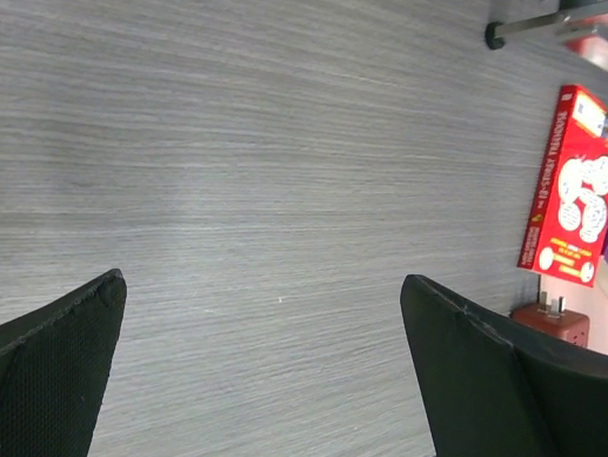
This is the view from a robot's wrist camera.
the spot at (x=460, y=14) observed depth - 38.6 cm
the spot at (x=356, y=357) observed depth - 36.9 cm
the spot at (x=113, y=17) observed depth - 22.8 cm
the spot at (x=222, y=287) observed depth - 28.7 cm
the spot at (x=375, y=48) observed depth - 33.6 cm
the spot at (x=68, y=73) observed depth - 21.9 cm
